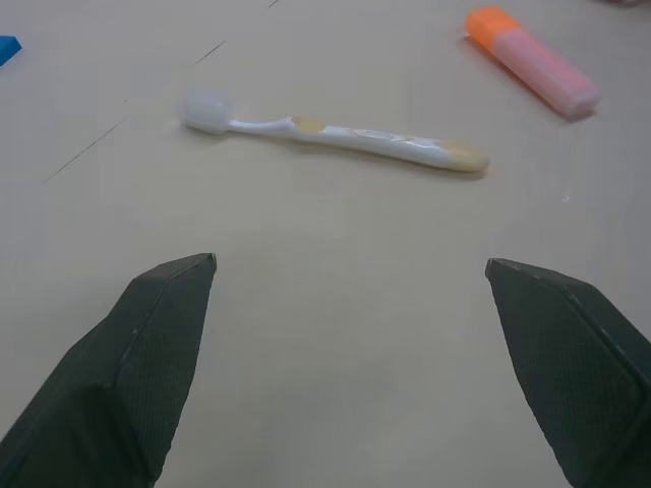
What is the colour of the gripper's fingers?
Dark grey or black
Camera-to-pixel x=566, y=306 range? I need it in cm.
7.0
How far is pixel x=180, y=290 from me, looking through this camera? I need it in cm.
7.8
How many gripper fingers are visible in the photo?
There are two gripper fingers visible.
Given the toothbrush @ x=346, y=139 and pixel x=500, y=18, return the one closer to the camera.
toothbrush @ x=346, y=139
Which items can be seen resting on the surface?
A toothbrush, a pink and orange object, part of a blue object, and part of another object at the top edge
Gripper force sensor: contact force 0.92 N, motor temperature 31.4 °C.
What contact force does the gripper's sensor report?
The sensor reports a contact force of 0.92 N.
